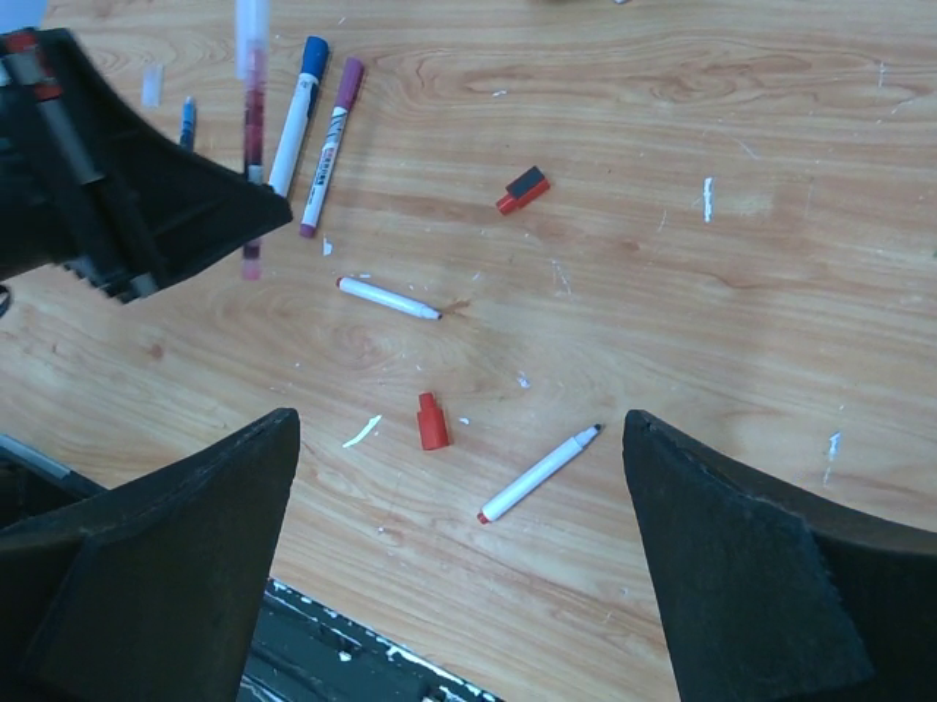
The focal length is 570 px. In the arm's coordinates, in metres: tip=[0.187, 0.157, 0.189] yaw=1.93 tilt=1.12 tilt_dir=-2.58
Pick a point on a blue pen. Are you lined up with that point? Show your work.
Blue pen: pixel (316, 50)
Where the gripper would land if lowered straight down: (572, 449)
Gap right in the image ~ -0.184 m
Gap up in the image ~ 0.303 m
Image right, in the arm's axes = (cos(yaw), sin(yaw)) = (cos(1.93), sin(1.93)) = (-0.352, 0.936)
Image up, in the arm's axes = (-sin(yaw), cos(yaw)) = (-0.936, -0.352)
Move = gap right * image right + gap up * image up = -0.184 * (-0.352, 0.936) + 0.303 * (-0.936, -0.352) = (-0.219, -0.279) m
Goal = tip + move = (0.187, 0.157) + (-0.219, -0.279) = (-0.032, -0.122) m
Length of the move = sqrt((-0.219)**2 + (-0.279)**2) = 0.355 m
Lined up (within 0.02 m)? 0.355 >= 0.02, so no
